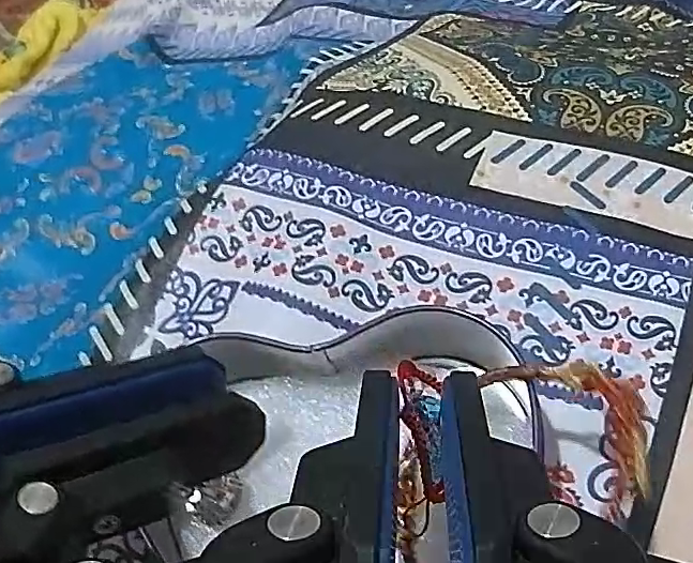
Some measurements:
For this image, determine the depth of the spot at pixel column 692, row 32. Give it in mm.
287 mm
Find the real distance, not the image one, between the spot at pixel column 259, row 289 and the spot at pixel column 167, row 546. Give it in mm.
91 mm
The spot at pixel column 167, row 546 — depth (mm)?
142 mm
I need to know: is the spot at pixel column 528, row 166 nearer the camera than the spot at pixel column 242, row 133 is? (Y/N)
Y
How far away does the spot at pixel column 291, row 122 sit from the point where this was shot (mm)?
248 mm
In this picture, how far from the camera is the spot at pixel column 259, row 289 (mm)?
209 mm
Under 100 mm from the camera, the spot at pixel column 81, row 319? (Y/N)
N
